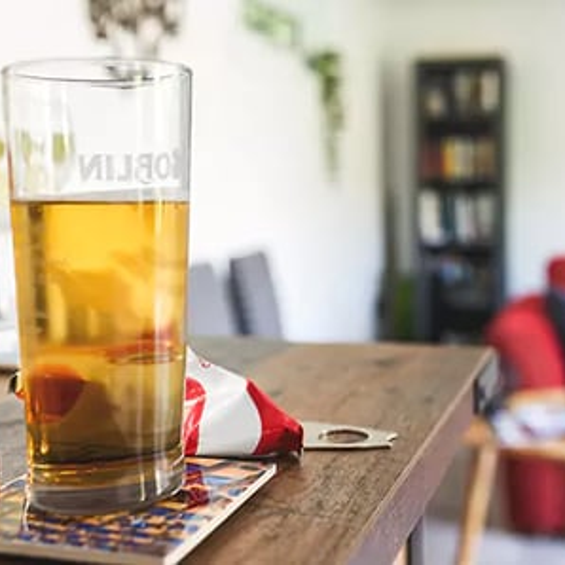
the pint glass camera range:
650 mm
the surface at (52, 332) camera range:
653 mm
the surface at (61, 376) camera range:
654 mm
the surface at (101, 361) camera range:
652 mm
